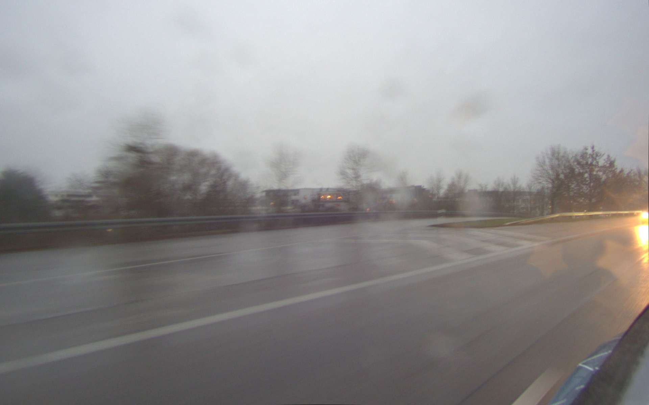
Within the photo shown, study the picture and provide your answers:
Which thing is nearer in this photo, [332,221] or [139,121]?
[139,121]

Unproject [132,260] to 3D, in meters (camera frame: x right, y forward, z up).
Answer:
(-4.71, 8.41, -1.48)

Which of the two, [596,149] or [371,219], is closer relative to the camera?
[371,219]

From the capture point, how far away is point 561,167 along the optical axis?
36.3 m

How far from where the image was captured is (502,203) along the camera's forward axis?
2701 inches

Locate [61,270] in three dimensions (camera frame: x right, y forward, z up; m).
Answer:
(-5.49, 7.12, -1.47)

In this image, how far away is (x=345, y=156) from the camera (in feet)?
105

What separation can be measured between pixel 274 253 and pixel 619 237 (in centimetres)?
1522

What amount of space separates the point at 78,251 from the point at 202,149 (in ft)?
113

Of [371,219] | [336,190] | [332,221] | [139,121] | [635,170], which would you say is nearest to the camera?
[139,121]

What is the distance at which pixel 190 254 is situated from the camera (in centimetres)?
956

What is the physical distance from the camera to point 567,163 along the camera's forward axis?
38512mm

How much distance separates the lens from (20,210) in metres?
56.8

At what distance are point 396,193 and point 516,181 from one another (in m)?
50.8

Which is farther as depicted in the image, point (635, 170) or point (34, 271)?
point (635, 170)

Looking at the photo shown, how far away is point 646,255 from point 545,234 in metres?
6.07

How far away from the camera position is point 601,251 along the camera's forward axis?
1017cm

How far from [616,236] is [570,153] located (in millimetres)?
28085

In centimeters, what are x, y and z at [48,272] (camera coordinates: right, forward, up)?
(-565, 697, -147)

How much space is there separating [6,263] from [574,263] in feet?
44.4

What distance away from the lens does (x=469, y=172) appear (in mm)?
54688

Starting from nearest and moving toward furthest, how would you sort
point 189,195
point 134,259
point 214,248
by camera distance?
1. point 134,259
2. point 214,248
3. point 189,195

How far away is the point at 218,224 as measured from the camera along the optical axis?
19679mm
